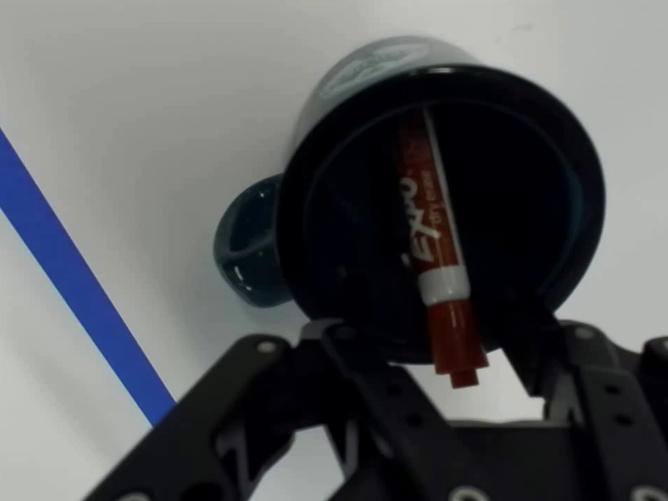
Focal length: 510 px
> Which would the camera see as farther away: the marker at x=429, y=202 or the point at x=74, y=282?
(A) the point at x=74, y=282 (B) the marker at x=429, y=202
A
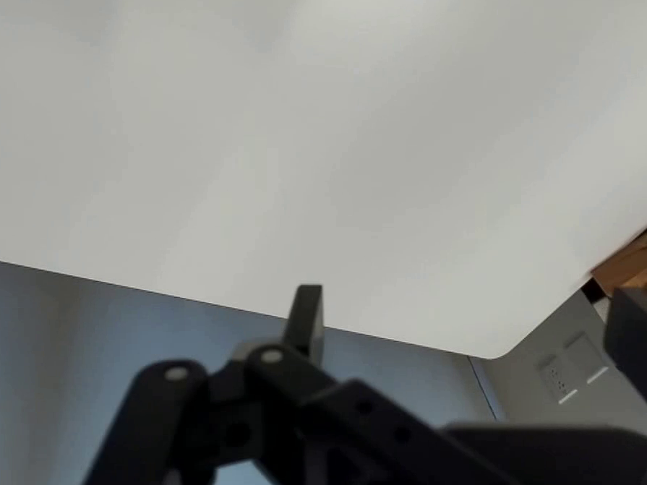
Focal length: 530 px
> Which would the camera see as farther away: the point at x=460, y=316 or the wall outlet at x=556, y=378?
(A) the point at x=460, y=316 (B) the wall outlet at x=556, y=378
B
